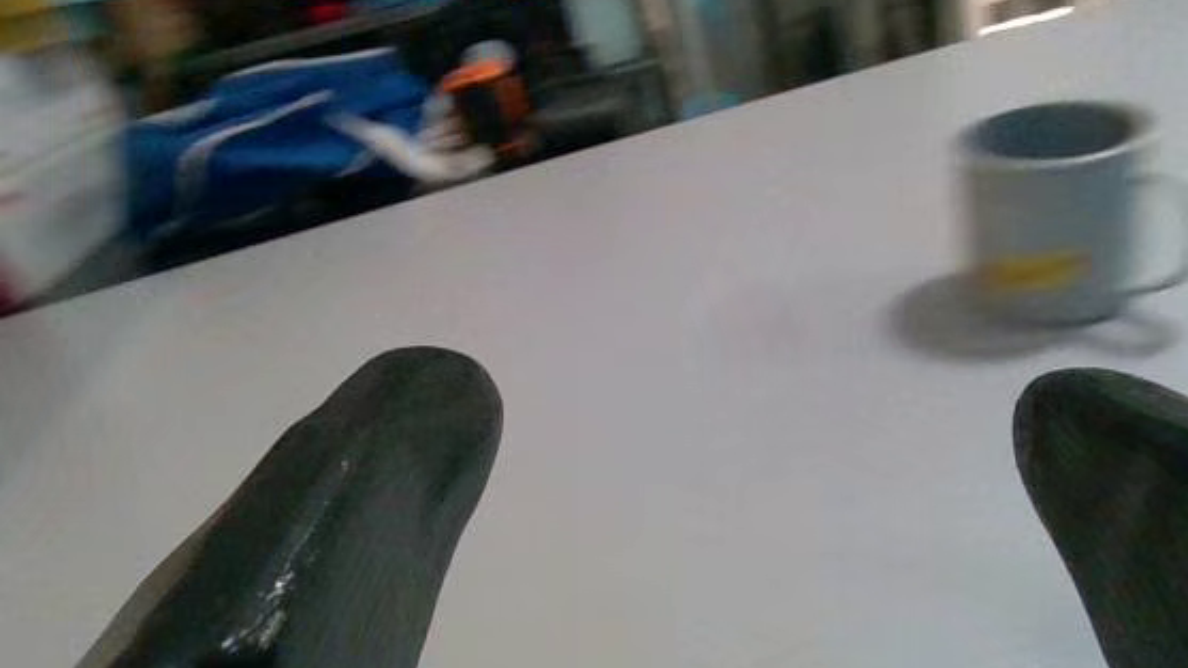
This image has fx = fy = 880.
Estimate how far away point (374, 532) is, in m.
0.071
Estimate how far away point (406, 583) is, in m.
0.079
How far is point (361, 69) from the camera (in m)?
0.892
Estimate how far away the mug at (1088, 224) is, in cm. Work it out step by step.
True span ≈ 9.5 cm
Endpoints: (1069, 100), (1104, 318)
Span in the image = √((1104 − 1069)² + (318 − 100)²) = 221 px
Distance from the camera = focal length × true span ÷ span in the image = 880 × 9.5 ÷ 221 = 37.8 cm
